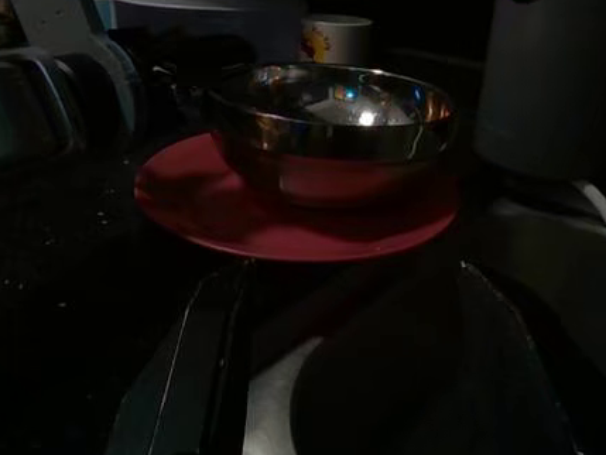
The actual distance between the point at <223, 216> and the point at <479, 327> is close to 26.3 centimeters.
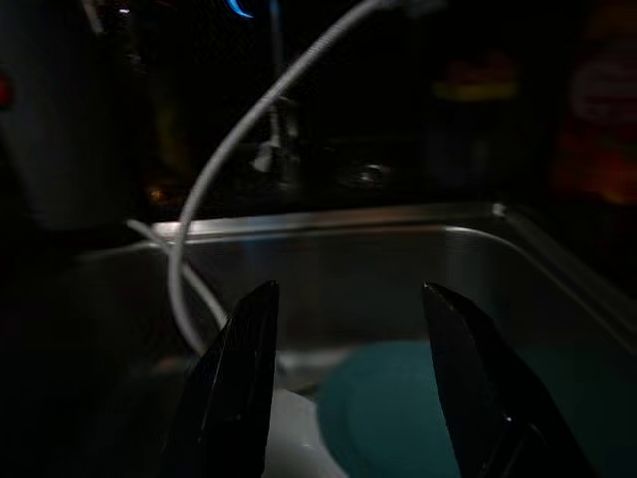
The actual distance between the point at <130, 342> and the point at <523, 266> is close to 45.6 centimeters.
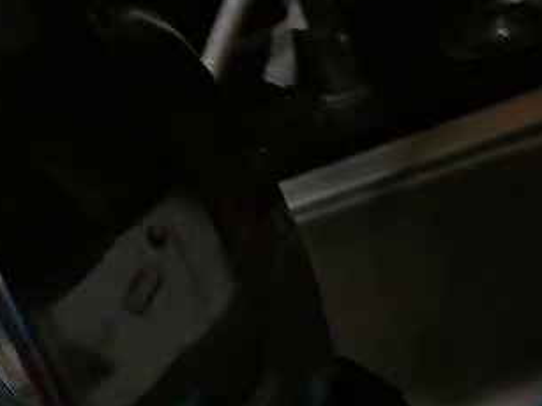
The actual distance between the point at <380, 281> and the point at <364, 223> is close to 4.1 centimeters.
